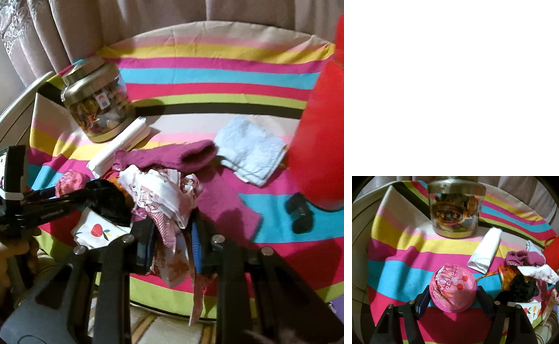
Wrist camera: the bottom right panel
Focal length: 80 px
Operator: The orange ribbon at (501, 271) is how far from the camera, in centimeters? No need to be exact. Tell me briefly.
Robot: From the viewpoint of this photo, the orange ribbon at (501, 271) is 13 centimeters away.
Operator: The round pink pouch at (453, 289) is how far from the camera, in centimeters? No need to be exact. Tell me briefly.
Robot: From the viewpoint of this photo, the round pink pouch at (453, 289) is 10 centimeters away.
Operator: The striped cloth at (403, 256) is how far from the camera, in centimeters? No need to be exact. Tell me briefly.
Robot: From the viewpoint of this photo, the striped cloth at (403, 256) is 13 centimeters away.
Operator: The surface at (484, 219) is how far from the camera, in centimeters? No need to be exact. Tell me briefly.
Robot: From the viewpoint of this photo, the surface at (484, 219) is 27 centimeters away.
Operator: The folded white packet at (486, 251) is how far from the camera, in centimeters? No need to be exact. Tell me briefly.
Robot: From the viewpoint of this photo, the folded white packet at (486, 251) is 14 centimeters away.
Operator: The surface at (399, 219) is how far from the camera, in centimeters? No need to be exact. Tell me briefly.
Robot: From the viewpoint of this photo, the surface at (399, 219) is 14 centimeters away.
